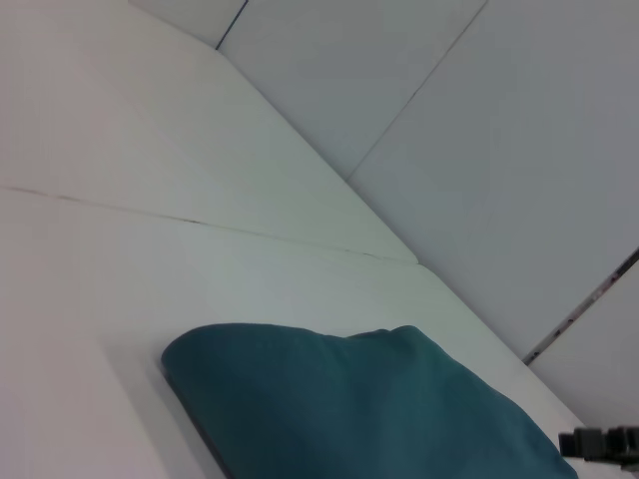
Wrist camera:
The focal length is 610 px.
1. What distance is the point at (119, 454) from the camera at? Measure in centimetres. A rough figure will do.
About 26 cm
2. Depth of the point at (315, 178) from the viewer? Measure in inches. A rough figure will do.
About 34 in
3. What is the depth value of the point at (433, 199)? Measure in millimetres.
About 905 mm
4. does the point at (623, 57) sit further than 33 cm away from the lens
Yes
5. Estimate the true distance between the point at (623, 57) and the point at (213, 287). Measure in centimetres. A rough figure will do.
About 64 cm
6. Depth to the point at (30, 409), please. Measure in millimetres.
About 248 mm
